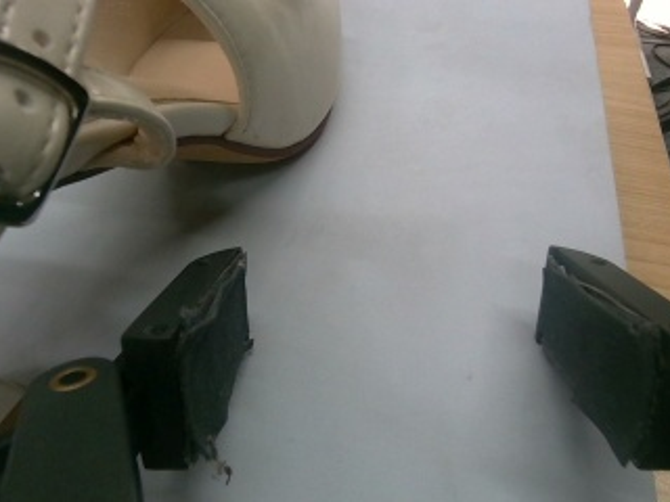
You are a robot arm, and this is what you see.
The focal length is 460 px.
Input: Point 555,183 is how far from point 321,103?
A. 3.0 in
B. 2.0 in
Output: A.
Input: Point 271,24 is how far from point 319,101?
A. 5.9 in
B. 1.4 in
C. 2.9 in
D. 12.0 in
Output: B.
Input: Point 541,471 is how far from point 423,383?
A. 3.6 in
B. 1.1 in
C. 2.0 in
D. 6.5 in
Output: B.
